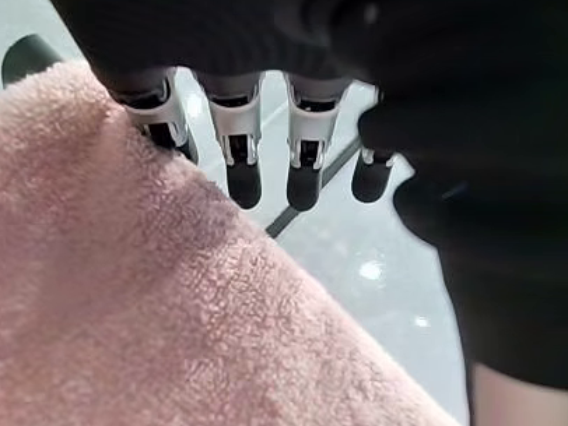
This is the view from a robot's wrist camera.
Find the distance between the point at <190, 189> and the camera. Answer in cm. 15.3 cm from the camera.
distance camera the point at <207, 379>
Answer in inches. 5.3 in from the camera.
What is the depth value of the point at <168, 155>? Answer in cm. I'd say 15.3 cm.
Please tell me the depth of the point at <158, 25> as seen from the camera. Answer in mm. 83 mm from the camera.
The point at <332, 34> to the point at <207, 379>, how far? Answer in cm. Roughly 10.9 cm.
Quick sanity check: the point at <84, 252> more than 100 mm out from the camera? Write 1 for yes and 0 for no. 1
